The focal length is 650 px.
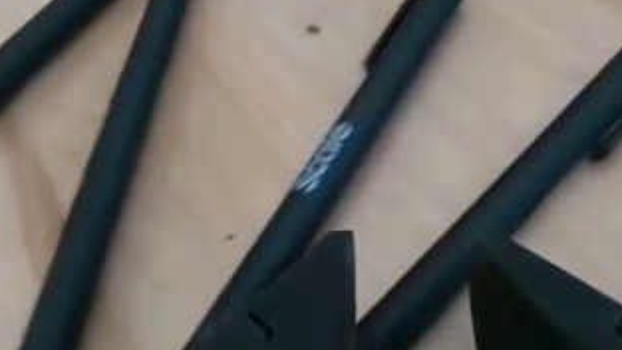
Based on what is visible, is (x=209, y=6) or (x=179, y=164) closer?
(x=179, y=164)

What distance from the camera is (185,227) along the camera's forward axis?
0.450 ft

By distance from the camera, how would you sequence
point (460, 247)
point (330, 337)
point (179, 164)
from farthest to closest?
point (179, 164)
point (460, 247)
point (330, 337)

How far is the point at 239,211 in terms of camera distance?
138 mm

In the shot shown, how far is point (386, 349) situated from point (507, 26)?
0.298 feet

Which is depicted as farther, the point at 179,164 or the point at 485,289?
the point at 179,164

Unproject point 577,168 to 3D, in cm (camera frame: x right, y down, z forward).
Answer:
(5.7, -0.2, 13.5)

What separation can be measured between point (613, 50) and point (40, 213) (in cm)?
13.9

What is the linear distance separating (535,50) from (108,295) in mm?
113

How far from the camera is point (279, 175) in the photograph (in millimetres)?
142

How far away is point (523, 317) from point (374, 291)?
4.9 centimetres

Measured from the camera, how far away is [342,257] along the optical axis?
0.093 meters

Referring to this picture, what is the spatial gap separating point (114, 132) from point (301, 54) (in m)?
0.049

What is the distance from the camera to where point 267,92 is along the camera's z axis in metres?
0.156

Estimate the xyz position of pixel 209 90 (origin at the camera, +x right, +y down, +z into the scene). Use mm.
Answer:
(-25, -21, 158)

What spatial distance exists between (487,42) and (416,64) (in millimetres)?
22

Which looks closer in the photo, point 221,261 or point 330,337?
point 330,337

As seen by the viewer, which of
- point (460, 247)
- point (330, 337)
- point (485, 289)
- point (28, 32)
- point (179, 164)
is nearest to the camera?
point (330, 337)

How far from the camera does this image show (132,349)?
124 millimetres

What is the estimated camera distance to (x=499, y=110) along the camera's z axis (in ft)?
0.479

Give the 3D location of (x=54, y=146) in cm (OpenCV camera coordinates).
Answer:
(-6.0, -0.7, 15.3)

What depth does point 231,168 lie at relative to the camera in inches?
5.68

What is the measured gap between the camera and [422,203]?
0.135 metres
